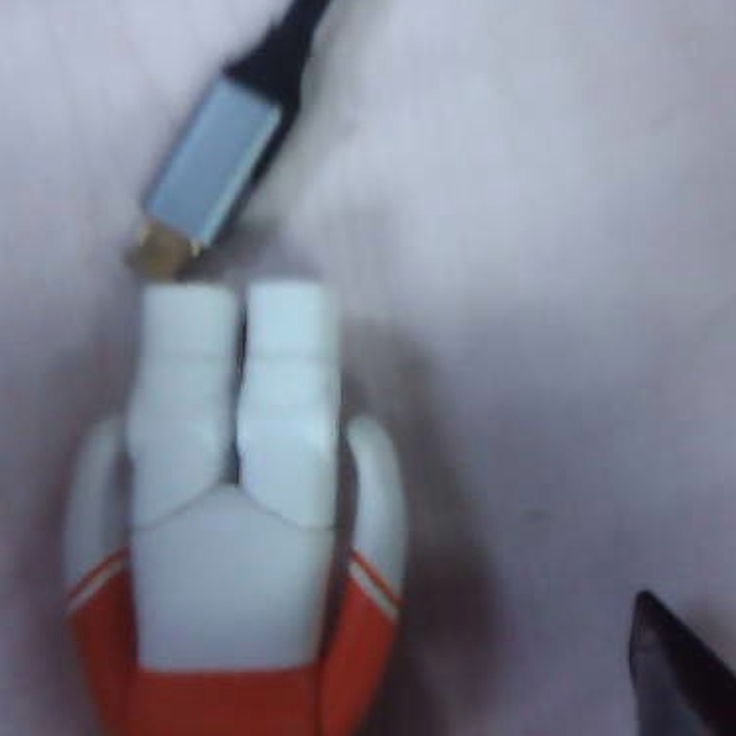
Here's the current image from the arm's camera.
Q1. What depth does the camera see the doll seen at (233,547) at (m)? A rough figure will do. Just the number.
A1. 0.10

